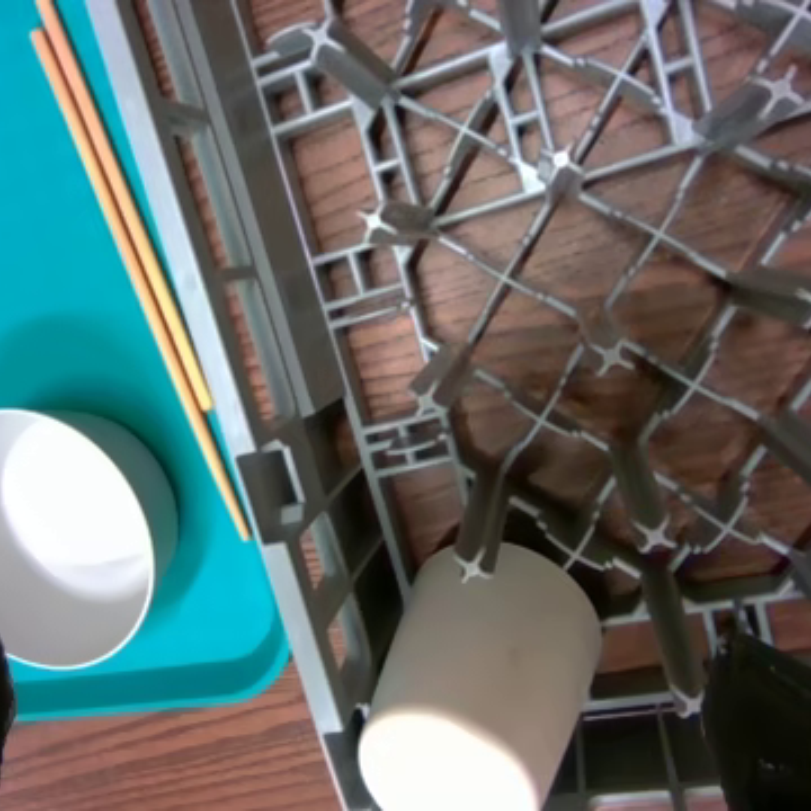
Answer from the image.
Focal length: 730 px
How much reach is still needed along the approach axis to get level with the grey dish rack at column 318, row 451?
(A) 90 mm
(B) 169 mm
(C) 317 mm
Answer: B
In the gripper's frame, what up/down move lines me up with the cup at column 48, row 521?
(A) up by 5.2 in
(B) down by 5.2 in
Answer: B
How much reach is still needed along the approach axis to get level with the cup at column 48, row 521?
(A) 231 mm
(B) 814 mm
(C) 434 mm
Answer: A
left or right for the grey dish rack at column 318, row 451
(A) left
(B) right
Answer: A
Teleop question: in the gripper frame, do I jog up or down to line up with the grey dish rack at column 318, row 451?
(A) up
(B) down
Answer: B
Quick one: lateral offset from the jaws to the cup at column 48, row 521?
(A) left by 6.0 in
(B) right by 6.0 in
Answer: A
